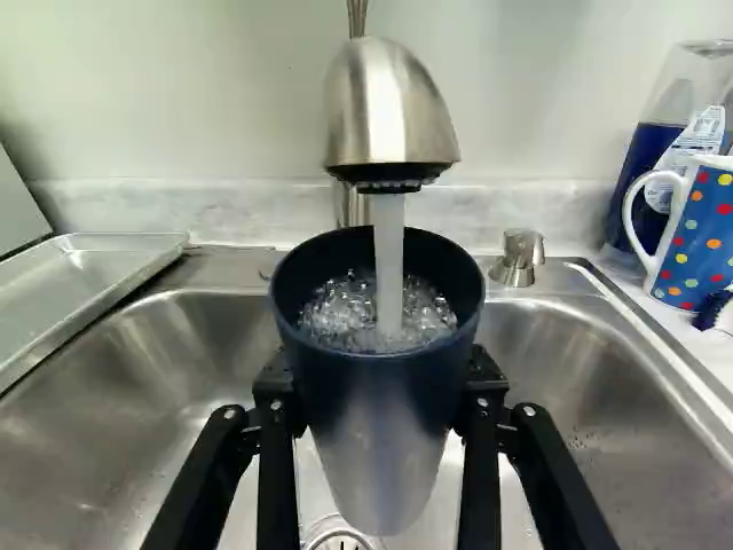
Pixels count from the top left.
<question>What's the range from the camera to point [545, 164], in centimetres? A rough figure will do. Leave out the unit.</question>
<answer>37</answer>
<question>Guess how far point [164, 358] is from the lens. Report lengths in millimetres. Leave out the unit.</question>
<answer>345</answer>
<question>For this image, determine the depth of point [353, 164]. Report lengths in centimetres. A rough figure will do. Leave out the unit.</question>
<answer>9</answer>
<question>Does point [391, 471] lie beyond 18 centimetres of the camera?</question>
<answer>no</answer>
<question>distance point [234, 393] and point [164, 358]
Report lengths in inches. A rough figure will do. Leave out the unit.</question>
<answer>4</answer>
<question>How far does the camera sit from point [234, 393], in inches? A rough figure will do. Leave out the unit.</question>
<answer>16</answer>
